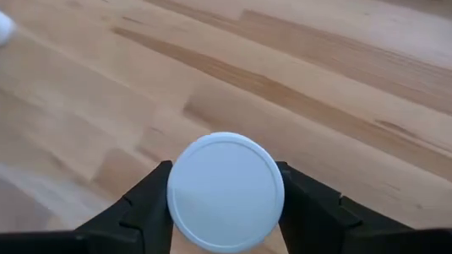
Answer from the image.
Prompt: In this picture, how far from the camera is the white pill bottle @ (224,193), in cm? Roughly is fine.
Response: 8 cm

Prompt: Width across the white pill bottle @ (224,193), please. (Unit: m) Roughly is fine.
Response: 0.04 m

